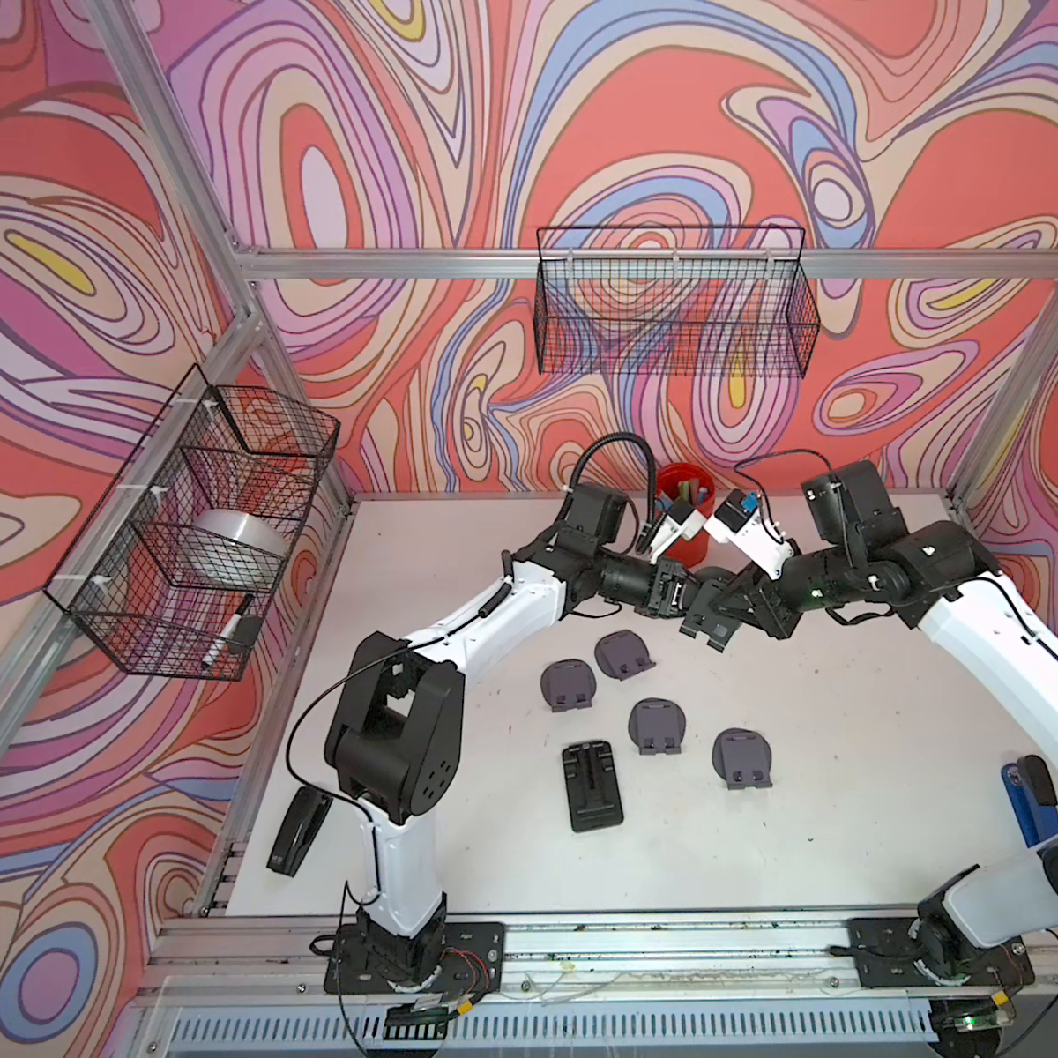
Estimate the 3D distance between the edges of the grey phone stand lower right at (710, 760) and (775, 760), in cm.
8.9
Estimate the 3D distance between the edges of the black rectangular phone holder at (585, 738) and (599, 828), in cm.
11.5
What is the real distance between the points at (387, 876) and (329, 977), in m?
0.269
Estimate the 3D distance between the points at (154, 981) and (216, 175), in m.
0.978
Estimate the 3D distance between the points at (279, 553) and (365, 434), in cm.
49.2
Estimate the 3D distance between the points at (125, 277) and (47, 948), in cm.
70.0
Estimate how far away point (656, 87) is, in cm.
77.7
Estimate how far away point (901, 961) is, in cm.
74.3
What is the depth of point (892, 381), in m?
1.095
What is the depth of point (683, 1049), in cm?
70.0
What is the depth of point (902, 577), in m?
0.519
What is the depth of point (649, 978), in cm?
74.0
